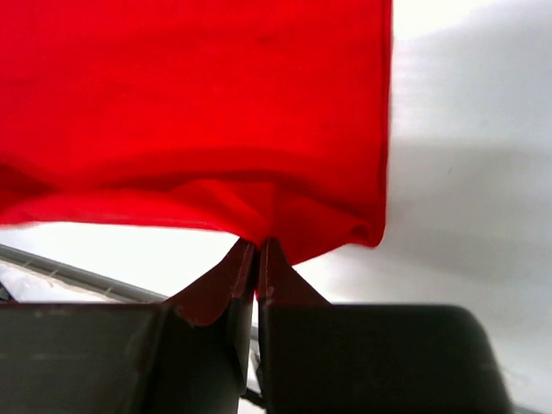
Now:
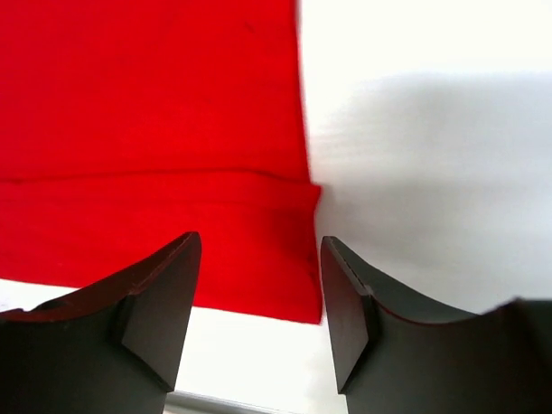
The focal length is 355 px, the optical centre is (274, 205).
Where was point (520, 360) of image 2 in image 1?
on the gripper
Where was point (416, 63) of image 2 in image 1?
out of view
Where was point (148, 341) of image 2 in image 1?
on the gripper
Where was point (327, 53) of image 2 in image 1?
out of view
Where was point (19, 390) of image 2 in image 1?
on the gripper
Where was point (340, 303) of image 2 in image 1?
on the gripper
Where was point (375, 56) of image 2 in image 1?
out of view
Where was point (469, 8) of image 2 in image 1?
out of view
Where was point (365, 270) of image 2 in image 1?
on the gripper
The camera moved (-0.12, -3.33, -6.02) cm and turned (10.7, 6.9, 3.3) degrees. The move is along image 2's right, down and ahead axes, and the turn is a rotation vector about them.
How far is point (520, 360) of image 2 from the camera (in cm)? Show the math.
In image 1: it moves with the camera, so can't triangulate
Estimated depth ≈ 3.6 cm
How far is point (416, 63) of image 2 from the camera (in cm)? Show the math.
In image 1: out of view, so can't triangulate
Estimated depth ≈ 16.0 cm
